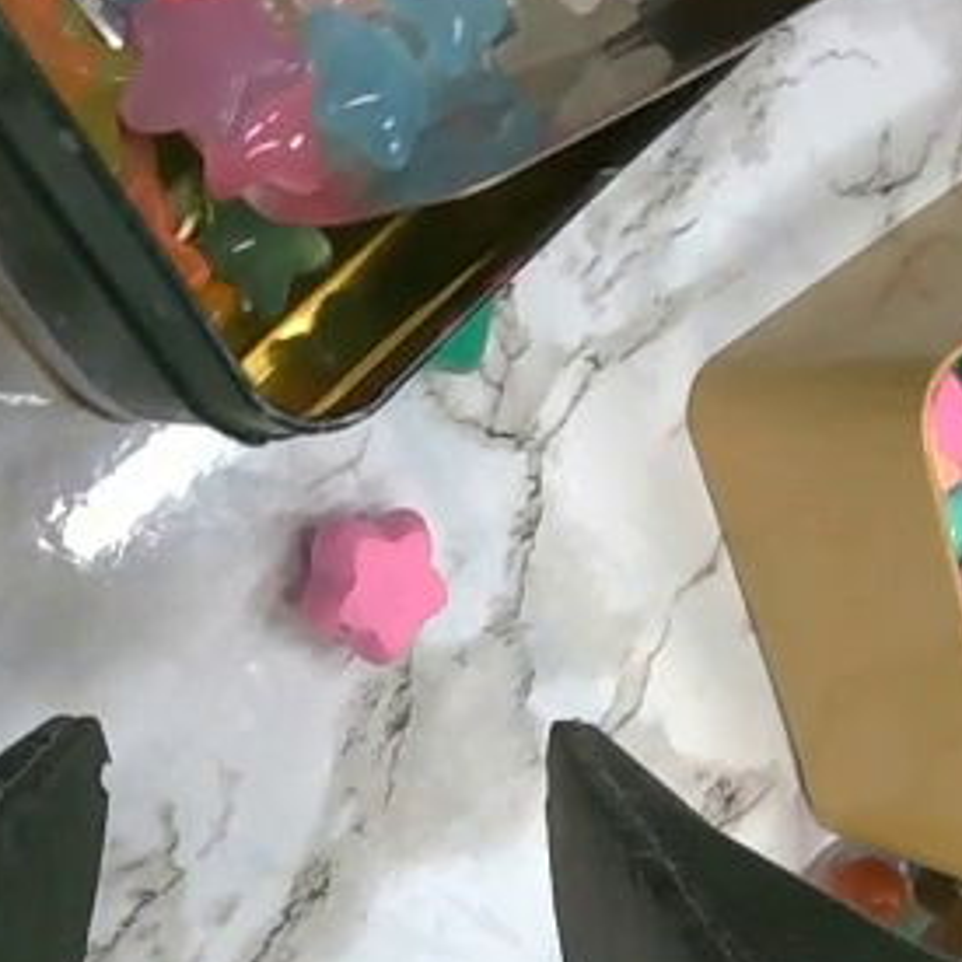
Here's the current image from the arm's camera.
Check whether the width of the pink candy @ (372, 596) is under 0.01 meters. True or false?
False.
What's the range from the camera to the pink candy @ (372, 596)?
~0.206 meters.
